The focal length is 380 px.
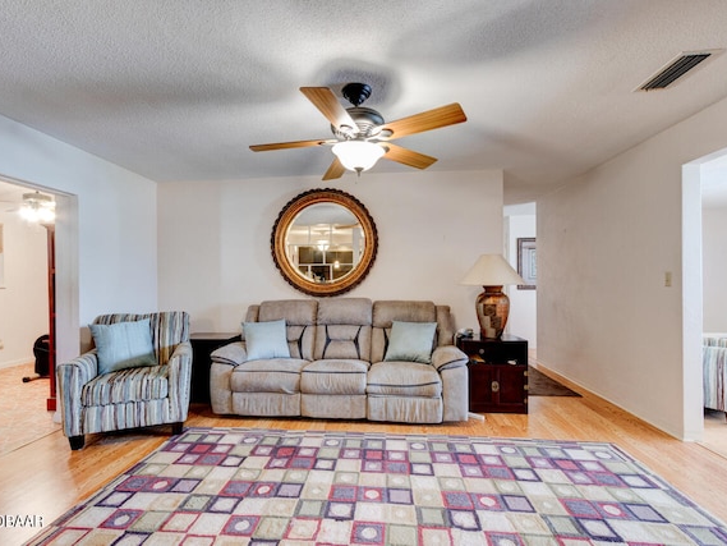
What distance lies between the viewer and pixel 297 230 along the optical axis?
4.23 metres

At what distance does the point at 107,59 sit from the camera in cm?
191

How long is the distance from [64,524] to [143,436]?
1.09m

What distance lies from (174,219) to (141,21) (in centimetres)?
306

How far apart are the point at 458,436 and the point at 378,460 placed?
29.6 inches

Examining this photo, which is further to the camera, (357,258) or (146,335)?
(357,258)

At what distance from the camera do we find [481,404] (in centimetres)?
347

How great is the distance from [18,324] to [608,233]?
7593mm

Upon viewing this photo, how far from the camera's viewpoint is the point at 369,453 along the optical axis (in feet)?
8.43

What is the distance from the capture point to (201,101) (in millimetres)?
2402

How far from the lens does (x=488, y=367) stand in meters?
3.48

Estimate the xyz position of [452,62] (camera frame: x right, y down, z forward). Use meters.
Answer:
(0.46, -1.10, 1.99)

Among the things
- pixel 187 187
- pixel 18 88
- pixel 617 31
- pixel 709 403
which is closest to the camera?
pixel 617 31

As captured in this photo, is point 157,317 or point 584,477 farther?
point 157,317

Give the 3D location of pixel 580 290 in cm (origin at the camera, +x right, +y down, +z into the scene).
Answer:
(246, 20, 438)

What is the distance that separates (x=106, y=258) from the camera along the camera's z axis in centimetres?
357

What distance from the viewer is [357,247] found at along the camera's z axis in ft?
13.7

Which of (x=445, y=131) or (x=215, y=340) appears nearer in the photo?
(x=445, y=131)

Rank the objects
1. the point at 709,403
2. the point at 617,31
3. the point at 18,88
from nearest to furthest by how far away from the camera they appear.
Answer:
the point at 617,31
the point at 18,88
the point at 709,403

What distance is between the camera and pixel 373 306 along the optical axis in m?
3.90

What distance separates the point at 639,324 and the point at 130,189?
509 cm

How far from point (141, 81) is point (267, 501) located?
8.02 ft

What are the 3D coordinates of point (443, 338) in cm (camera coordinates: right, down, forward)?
(77, 63, 368)
